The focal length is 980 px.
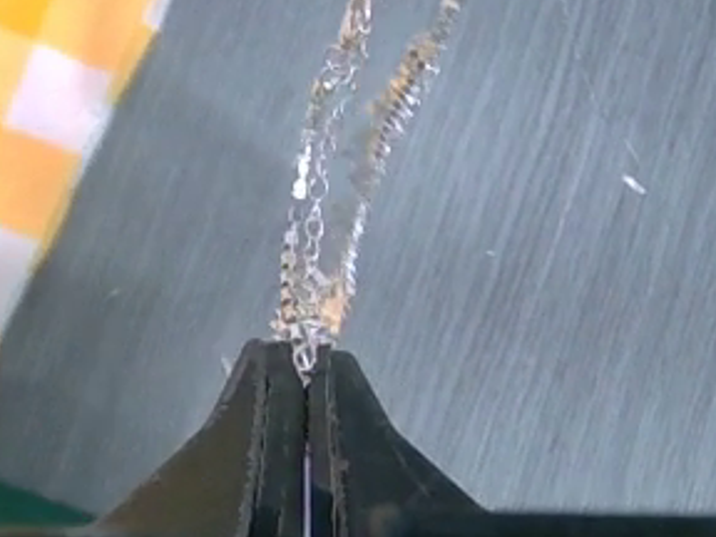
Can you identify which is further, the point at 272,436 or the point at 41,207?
the point at 41,207

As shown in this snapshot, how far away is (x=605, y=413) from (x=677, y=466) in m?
0.029

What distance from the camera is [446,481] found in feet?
0.300

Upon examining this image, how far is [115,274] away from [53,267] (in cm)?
1.7

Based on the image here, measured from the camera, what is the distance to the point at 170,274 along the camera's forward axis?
0.274 m

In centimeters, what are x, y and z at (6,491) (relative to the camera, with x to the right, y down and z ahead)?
(-9.0, 5.7, 24.8)

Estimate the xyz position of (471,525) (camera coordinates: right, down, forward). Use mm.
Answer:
(4, 9, 35)

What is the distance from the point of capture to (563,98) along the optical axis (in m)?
0.309

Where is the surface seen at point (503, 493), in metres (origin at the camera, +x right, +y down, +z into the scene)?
(0.043, 0.067, 0.294)

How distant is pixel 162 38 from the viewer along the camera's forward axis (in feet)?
0.912

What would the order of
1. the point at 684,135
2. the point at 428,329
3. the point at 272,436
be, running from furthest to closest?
the point at 684,135, the point at 428,329, the point at 272,436

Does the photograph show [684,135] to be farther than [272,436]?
Yes

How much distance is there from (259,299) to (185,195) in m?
0.037

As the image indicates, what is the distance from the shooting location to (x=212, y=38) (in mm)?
281

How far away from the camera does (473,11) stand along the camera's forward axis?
303 mm

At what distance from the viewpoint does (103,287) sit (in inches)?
10.57

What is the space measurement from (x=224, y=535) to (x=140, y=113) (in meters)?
0.215

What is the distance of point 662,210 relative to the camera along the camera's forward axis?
0.315 m

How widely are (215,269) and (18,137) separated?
0.065 metres

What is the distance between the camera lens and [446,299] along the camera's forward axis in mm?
294

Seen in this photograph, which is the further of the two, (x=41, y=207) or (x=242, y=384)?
(x=41, y=207)

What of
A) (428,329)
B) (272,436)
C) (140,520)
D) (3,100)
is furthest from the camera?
(428,329)

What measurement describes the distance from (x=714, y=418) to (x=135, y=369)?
0.595 feet
